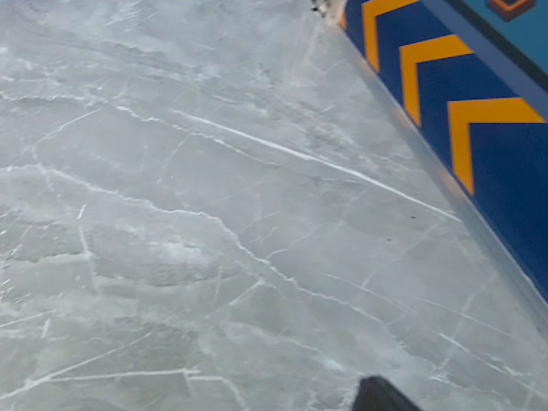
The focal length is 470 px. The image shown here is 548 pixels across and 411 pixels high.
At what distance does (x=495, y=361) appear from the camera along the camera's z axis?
346mm

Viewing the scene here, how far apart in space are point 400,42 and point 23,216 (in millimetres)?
420

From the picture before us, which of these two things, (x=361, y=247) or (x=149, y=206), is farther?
(x=361, y=247)

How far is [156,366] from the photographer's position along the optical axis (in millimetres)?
280

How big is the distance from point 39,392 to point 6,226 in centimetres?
11.0

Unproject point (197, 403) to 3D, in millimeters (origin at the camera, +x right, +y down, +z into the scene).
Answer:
(-45, 102, 277)

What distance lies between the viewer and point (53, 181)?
32.9cm

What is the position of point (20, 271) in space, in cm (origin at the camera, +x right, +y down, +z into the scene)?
(-16.5, 4.4, 28.4)

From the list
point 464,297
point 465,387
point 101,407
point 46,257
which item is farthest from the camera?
point 464,297

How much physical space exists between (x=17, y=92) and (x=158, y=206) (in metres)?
0.173

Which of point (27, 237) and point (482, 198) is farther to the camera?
point (482, 198)

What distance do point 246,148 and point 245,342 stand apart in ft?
0.501

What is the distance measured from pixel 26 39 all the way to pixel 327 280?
0.347 meters

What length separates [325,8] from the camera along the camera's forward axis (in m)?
0.608

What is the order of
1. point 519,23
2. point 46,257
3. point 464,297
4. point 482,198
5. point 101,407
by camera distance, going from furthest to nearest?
point 482,198, point 519,23, point 464,297, point 46,257, point 101,407

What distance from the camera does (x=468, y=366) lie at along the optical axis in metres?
0.338

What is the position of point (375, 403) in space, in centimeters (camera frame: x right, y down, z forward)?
(1.6, 3.4, 10.5)

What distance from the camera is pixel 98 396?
0.261 meters

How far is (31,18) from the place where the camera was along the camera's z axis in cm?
43.6

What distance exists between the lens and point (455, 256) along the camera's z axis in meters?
0.387

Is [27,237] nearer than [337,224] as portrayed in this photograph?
Yes

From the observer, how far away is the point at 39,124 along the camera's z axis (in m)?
0.356

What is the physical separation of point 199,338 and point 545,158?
0.292m
